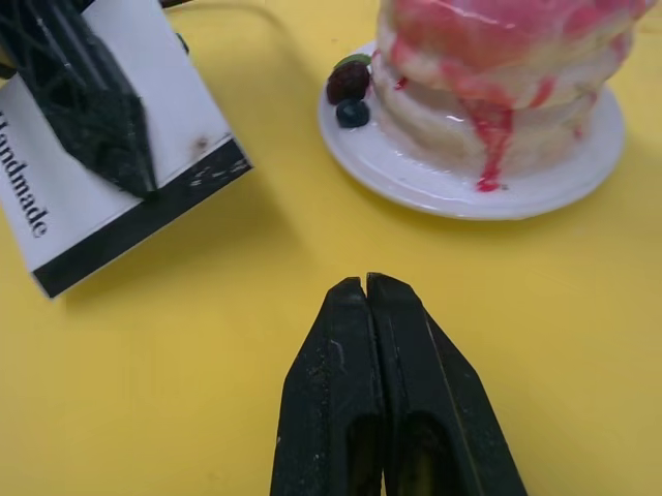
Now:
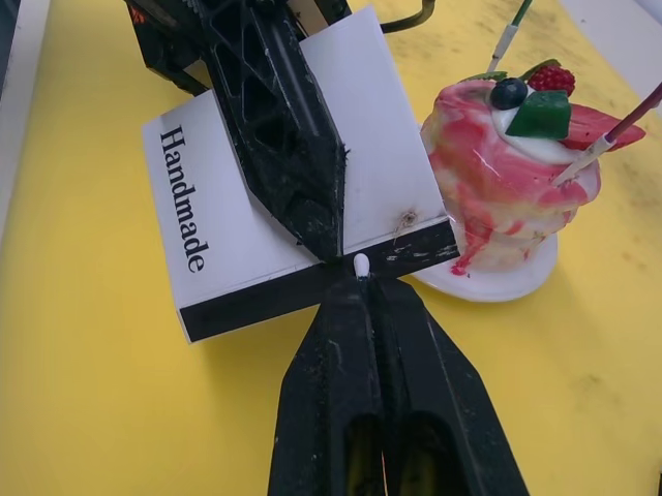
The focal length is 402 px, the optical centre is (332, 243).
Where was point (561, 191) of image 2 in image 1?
[595, 3]
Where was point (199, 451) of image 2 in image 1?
out of view
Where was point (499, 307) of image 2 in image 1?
[564, 218]
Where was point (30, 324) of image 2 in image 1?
out of view
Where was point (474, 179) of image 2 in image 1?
[457, 45]
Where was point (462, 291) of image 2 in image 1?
[502, 210]
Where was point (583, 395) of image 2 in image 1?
out of view
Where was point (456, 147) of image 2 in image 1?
[418, 13]
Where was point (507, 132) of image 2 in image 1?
out of view
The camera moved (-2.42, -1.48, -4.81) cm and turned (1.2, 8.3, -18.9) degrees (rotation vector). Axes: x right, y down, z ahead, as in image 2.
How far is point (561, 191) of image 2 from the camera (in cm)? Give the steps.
In image 1: (595, 3)
Lens distortion: small
Corrected for the turn = (595, 3) rotated by (-1.2, -8.3, 18.9) degrees = (571, 114)
Shift in y = 114 - 191 = -77 px
Pixels from centre = 114 - 243 = -129 px
Depth = (focal length * move down - pixels from centre * move ahead) / shift = (402 * (-1.48) - (-129) * (-4.81)) / (-77) = (-594.96 - 620.49) / (-77) = -1215.45 / (-77) = 15.8 cm
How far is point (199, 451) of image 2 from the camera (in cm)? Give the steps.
In image 1: out of view, so can't triangulate
Depth by eye: about 14.5 cm
